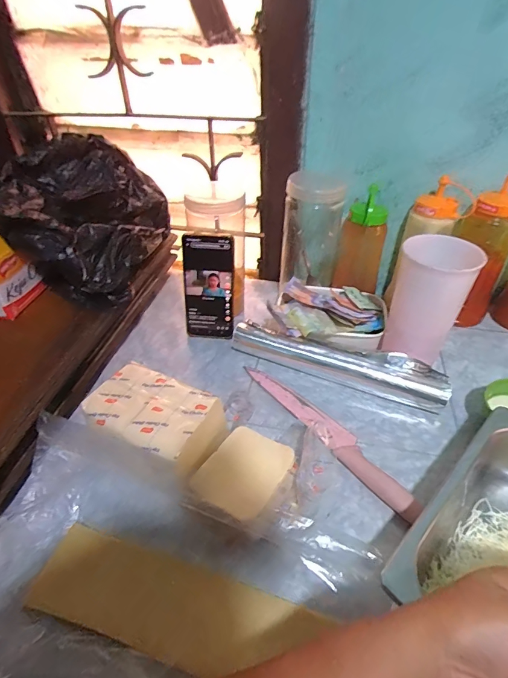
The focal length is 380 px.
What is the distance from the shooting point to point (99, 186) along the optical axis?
0.567m

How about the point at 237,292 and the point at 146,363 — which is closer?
the point at 146,363

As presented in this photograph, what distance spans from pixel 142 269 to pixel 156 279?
0.067 meters

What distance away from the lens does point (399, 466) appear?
0.445 metres

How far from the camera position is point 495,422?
415 millimetres

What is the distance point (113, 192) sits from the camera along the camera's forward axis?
58.4 centimetres

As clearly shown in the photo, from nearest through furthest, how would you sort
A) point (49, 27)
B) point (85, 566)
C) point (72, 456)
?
point (85, 566) → point (72, 456) → point (49, 27)

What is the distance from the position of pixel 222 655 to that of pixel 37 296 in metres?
0.512

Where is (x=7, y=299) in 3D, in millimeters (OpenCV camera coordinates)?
(-345, -55, 519)

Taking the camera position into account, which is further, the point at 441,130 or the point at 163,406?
the point at 441,130

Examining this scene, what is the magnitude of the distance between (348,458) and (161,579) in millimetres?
230

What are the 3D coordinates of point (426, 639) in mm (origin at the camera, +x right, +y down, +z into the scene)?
(99, 171, 223)

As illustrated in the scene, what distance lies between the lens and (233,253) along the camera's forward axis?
551mm

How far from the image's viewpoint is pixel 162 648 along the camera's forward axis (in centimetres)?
31.1

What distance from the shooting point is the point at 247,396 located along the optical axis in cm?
51.9

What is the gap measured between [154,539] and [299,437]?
0.651 ft

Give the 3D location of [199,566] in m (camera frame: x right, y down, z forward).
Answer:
(-0.051, 0.212, 0.359)

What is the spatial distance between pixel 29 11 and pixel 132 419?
639 millimetres

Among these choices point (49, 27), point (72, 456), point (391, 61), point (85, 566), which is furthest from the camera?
point (49, 27)

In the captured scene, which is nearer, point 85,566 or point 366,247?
point 85,566

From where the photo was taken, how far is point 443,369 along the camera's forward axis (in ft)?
1.847

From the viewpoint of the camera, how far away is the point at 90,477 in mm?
404

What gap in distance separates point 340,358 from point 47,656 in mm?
423
